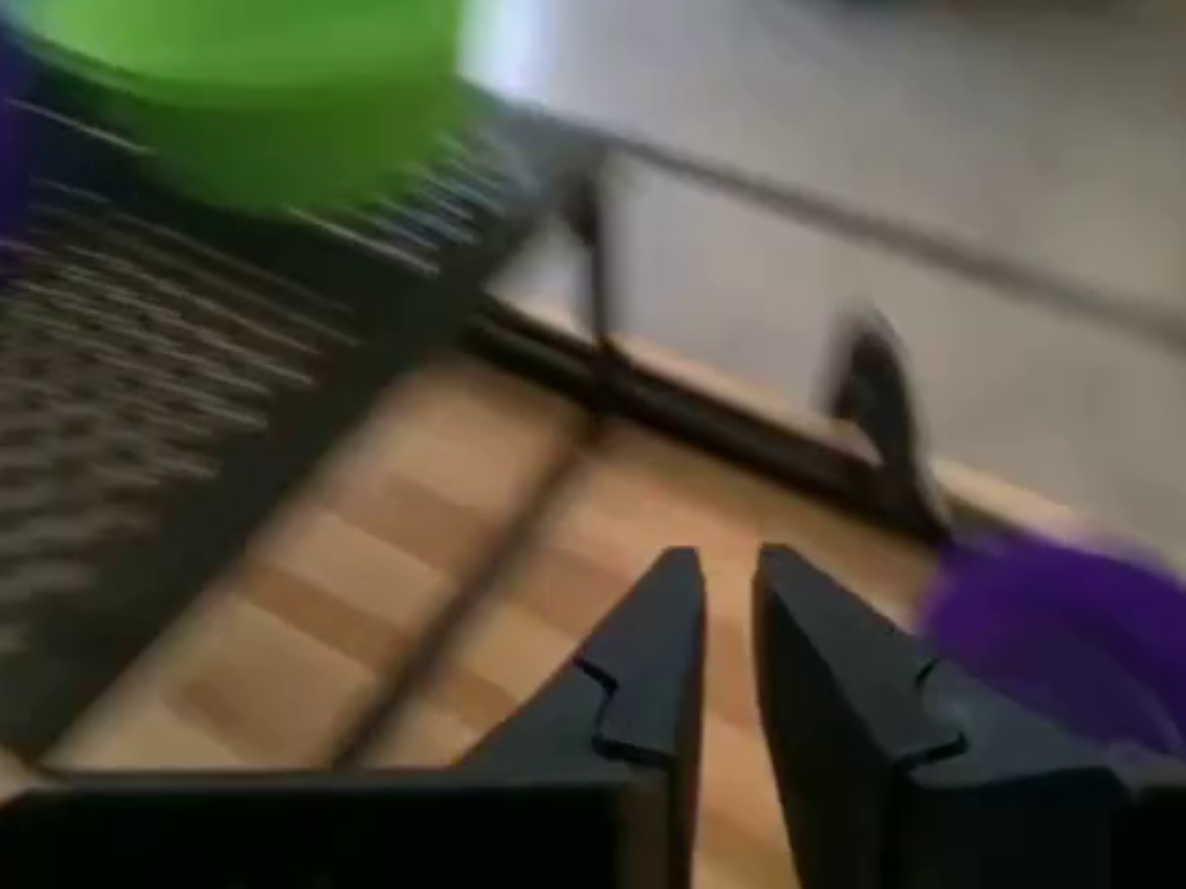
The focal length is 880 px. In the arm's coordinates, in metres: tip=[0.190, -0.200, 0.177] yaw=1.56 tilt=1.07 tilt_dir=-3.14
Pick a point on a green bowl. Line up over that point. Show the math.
Green bowl: at (217, 77)
Going straight down, the gripper lands at: (720, 753)
Gap right in the image ≈ -0.114 m
Gap up in the image ≈ 0.141 m
Image right, in the arm's axes = (cos(yaw), sin(yaw)) = (cos(1.56), sin(1.56)) = (0.011, 1.000)
Image up, in the arm's axes = (-sin(yaw), cos(yaw)) = (-1.000, 0.011)
Move = gap right × image right + gap up × image up = -0.114 × (0.011, 1.000) + 0.141 × (-1.000, 0.011) = (-0.142, -0.112) m
New position = tip + move = (0.190, -0.200) + (-0.142, -0.112) = (0.048, -0.312) m
Distance to move = √((-0.142)² + (-0.112)²) = 0.181 m
Lined up before moving (within 0.02 m)? 0.181 ≥ 0.02, so no
